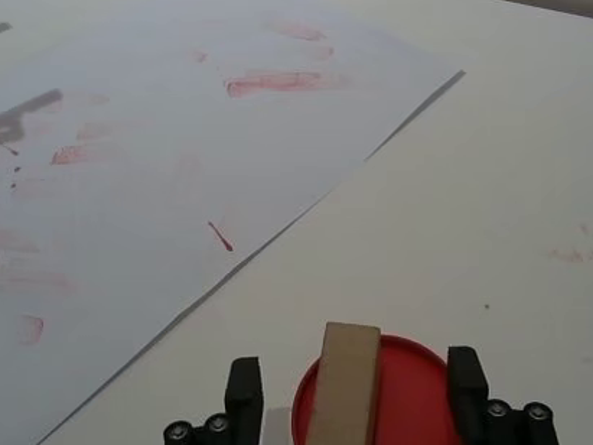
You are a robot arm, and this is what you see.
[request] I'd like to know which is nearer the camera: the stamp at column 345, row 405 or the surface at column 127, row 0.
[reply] the stamp at column 345, row 405
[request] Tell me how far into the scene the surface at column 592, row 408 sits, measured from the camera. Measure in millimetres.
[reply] 203 mm
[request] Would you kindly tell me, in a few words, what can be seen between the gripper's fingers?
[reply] A tan block and a round red object
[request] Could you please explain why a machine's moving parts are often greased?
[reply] Grease reduces friction and wear between the parts as they move.
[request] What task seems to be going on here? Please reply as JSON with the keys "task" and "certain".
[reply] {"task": "possibly stamping or marking paper with red ink", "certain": false}
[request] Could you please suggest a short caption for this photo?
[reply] Gripper by red-smeared white paper
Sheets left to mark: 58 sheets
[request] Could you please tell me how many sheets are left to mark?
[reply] There are 58 sheets left to mark.
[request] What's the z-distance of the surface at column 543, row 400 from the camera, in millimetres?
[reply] 206 mm
